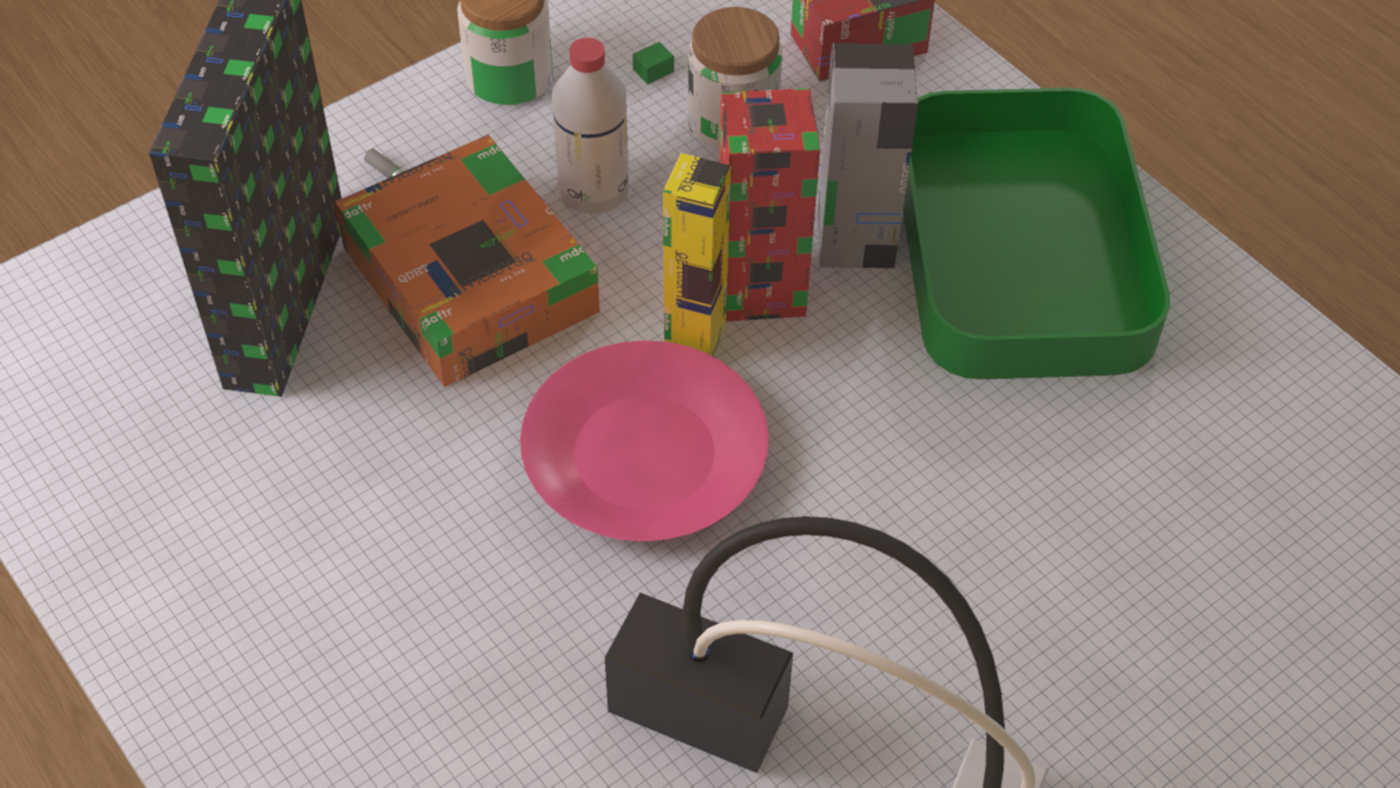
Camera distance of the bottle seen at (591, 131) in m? 1.62m
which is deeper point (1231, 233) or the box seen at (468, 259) point (1231, 233)
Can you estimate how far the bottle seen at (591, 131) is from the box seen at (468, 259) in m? 0.16m
